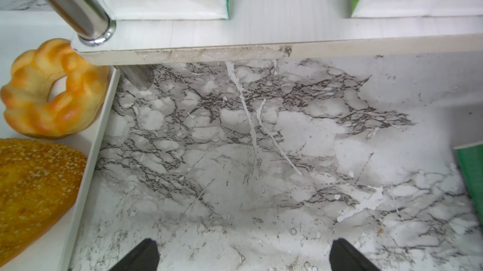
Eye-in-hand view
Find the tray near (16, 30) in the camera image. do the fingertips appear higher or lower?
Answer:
lower
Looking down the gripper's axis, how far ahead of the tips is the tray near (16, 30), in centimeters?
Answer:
20.0
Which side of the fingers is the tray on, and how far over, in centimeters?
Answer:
left: 27.3
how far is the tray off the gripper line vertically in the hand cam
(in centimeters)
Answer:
up: 9.7
